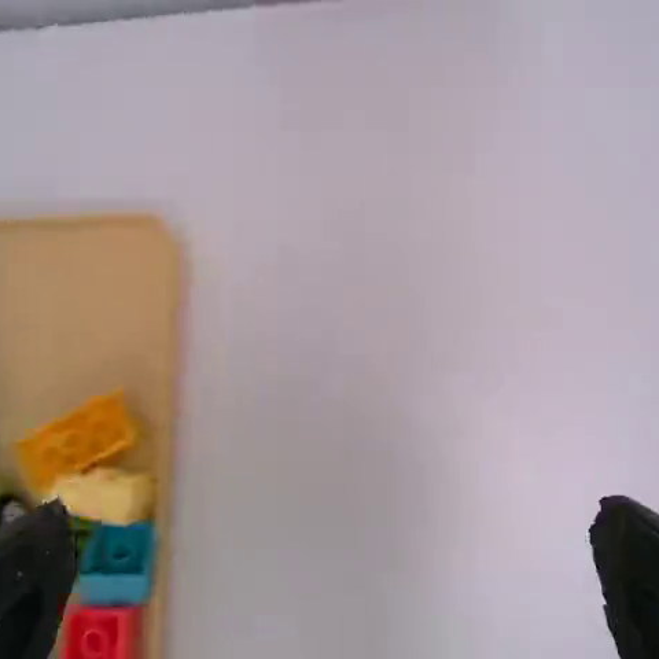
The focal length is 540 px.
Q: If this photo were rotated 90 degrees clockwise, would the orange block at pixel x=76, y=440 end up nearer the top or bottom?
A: top
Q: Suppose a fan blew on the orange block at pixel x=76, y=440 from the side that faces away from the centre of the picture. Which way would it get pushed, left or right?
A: right
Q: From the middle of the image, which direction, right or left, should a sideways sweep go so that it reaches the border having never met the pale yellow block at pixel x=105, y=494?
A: right
